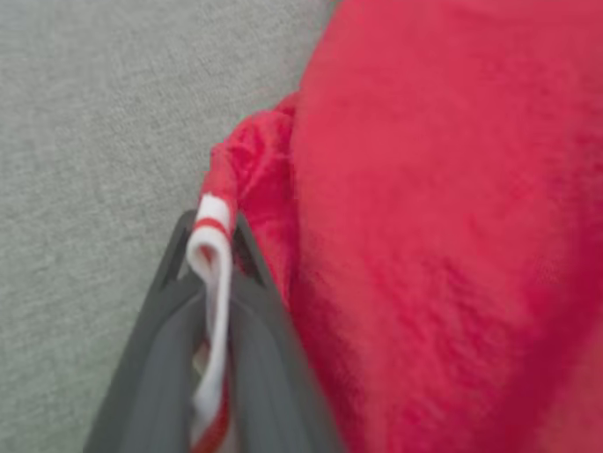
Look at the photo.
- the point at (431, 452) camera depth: 93mm
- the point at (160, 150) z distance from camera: 124mm
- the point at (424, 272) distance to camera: 107mm
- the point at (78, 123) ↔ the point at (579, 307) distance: 142mm
